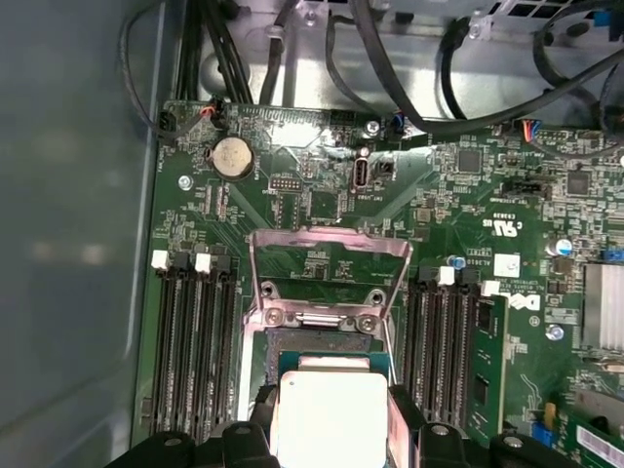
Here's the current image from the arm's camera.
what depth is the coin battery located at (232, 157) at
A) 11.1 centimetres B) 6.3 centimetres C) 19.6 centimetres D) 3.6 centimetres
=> C)
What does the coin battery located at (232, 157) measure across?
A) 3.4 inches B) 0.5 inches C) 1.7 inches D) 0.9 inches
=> D)
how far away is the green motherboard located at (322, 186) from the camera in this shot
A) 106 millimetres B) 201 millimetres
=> B)
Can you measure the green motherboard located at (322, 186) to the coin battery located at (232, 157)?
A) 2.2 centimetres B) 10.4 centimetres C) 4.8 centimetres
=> C)
